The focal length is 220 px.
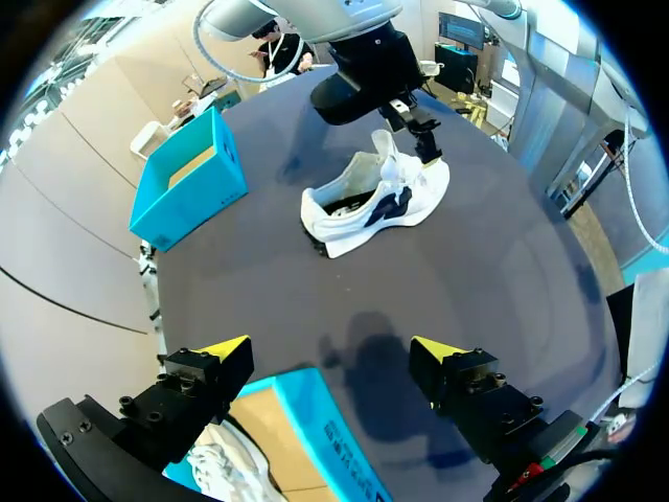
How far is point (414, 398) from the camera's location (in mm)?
264

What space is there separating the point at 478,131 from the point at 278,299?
2.154ft

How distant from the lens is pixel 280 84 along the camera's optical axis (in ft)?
2.563

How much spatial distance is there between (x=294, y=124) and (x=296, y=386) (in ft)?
2.154

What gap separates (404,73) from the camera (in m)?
0.143

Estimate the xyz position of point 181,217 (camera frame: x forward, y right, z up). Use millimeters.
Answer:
(434, -361, 94)

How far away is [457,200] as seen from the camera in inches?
14.80

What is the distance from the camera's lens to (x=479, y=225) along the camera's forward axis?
0.347m

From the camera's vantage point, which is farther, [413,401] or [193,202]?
[193,202]

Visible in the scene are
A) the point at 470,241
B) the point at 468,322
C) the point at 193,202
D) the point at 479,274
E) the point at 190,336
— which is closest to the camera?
the point at 468,322

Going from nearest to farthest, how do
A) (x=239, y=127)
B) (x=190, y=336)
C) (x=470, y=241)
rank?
1. (x=470, y=241)
2. (x=190, y=336)
3. (x=239, y=127)

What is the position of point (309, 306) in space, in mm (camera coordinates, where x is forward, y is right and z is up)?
(354, -37, -83)

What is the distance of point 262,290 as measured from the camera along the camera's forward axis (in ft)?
1.256

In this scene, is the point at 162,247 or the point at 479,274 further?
the point at 162,247

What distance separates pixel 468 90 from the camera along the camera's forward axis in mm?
1623

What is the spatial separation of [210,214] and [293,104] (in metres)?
0.498

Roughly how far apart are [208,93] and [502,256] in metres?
2.043

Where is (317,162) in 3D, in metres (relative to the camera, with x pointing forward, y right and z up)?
(0.483, -0.036, 0.218)

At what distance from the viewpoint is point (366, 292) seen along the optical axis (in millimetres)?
346

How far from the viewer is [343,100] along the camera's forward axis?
0.167 metres

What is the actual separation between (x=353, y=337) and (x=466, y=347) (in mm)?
182

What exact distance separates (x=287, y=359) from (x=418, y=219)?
1.061ft

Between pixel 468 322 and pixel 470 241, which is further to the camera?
pixel 470 241
